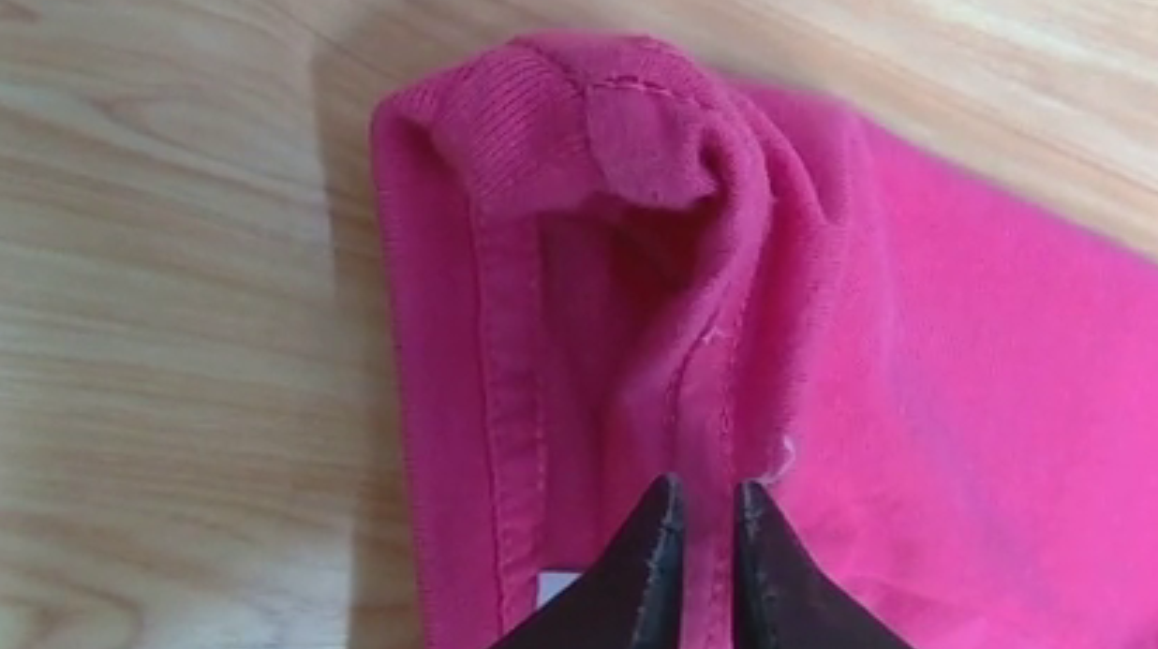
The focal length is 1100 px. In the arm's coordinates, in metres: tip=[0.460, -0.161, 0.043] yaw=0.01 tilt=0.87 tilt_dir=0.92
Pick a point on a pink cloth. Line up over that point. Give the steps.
Pink cloth: at (1117, 493)
Where the gripper would land: (648, 491)
Error right in the picture ~ 0.139 m
Error up in the picture ~ -0.030 m
Picture right, in the arm's axes = (cos(yaw), sin(yaw)) = (cos(0.01), sin(0.01)) = (1.000, 0.010)
Picture up, in the arm's axes = (-sin(yaw), cos(yaw)) = (-0.010, 1.000)
Move = error right * picture right + error up * picture up = 0.139 * (1.000, 0.010) + (-0.030) * (-0.010, 1.000) = (0.139, -0.029) m
Target = tip + move = (0.460, -0.161) + (0.139, -0.029) = (0.599, -0.190) m
Length of the move = sqrt(0.139**2 + (-0.029)**2) = 0.142 m
Lined up already (within 0.02 m)? 0.142 >= 0.02, so no
